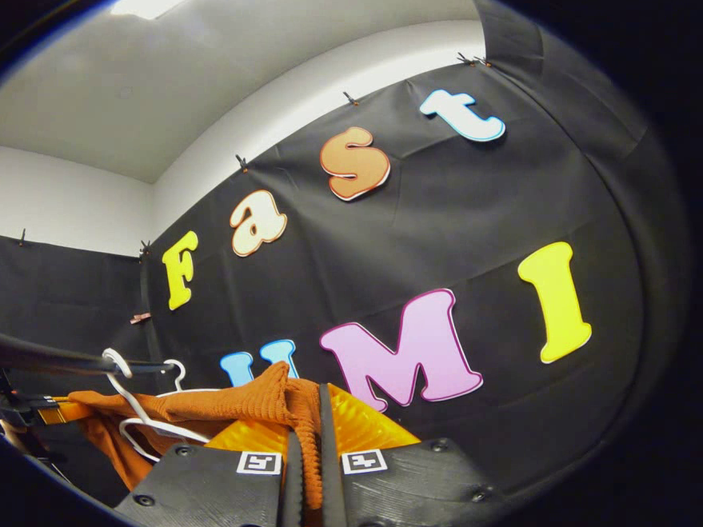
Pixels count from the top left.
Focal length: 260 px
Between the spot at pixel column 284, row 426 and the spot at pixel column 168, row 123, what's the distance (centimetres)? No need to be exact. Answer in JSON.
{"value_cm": 233}
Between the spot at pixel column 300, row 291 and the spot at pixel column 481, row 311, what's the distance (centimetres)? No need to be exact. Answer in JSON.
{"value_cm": 46}
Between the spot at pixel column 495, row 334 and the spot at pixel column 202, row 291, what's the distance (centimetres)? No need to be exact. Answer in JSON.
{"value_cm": 92}
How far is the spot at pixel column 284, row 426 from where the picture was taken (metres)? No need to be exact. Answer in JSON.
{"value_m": 0.09}
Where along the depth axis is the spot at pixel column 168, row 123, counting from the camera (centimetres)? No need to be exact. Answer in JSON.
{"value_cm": 136}
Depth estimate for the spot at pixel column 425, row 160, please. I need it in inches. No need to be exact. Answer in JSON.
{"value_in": 25}
